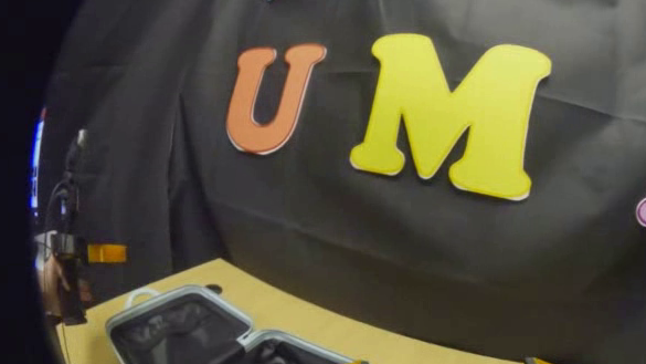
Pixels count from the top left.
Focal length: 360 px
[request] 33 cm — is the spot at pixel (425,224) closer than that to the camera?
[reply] No.
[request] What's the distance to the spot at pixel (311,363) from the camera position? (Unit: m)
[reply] I'd say 0.542 m.
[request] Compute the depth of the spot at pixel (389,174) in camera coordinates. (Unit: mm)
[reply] Depth: 765 mm.
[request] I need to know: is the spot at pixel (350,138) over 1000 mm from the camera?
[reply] No.
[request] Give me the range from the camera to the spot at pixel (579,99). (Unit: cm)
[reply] I'd say 56.9 cm.
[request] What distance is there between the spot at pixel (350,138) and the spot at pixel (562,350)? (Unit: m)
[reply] Close to 0.711 m.
